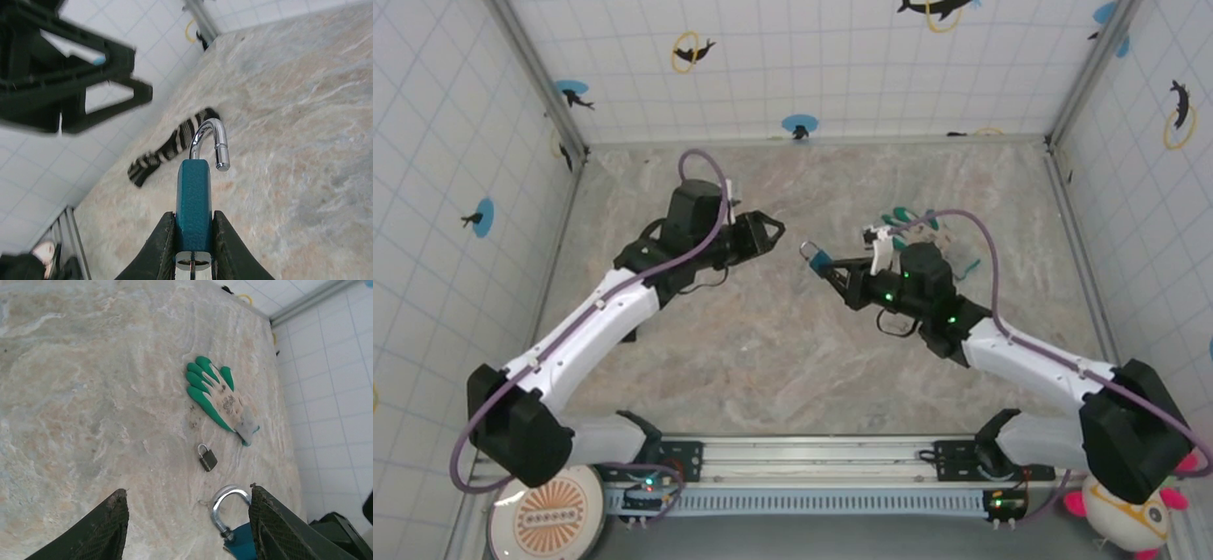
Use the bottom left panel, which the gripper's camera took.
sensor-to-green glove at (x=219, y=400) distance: 18.1 inches
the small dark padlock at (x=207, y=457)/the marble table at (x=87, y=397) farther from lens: the small dark padlock
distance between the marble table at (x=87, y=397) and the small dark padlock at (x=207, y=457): 8.9 inches
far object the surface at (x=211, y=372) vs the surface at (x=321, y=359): the surface at (x=321, y=359)
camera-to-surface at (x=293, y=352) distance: 29.6 inches
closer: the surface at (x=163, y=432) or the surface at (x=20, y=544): the surface at (x=20, y=544)
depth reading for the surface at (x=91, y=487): 11.4 inches
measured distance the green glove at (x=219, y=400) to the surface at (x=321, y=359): 17.3 inches
